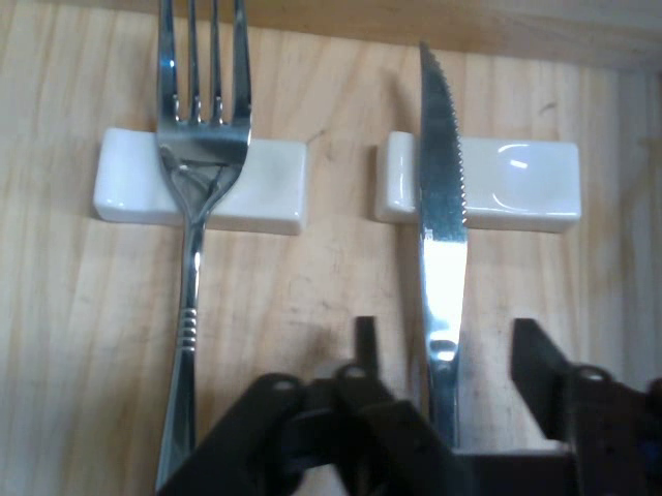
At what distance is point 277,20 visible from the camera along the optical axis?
0.252 meters

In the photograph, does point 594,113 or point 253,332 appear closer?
point 253,332

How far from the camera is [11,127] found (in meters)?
0.241

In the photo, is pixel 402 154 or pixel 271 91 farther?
pixel 271 91

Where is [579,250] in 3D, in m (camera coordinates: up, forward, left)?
(-0.001, 0.244, -0.096)

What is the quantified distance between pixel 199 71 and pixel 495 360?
15.5cm

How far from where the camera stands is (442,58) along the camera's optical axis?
26.1 cm

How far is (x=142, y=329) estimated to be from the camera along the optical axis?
0.225 m

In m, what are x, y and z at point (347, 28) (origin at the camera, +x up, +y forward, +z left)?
(0.088, 0.253, -0.006)

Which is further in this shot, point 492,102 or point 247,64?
point 492,102

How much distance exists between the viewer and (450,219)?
0.226 metres

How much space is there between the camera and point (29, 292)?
8.90 inches

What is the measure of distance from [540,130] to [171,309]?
162 mm

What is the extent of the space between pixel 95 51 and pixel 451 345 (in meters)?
0.179

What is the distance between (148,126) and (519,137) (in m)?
0.148

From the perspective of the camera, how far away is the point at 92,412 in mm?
217

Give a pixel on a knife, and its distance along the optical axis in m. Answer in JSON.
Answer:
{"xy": [440, 227], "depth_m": 0.225}

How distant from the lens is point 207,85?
0.233 m
